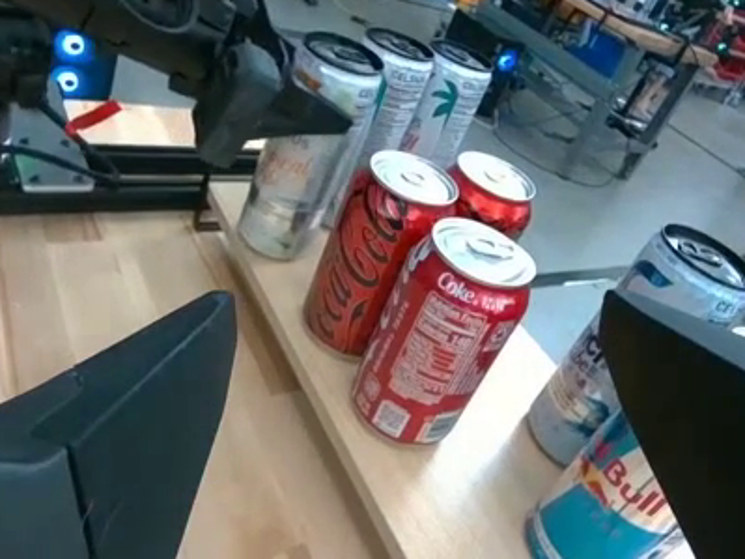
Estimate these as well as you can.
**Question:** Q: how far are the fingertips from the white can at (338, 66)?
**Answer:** 285 mm

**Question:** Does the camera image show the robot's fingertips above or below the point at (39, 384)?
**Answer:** above

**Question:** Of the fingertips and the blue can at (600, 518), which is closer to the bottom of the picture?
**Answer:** the blue can at (600, 518)

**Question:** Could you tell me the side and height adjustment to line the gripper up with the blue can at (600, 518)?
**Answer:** 95 mm to the right, 176 mm down

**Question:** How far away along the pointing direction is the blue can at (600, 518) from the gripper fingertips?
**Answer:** 120 mm

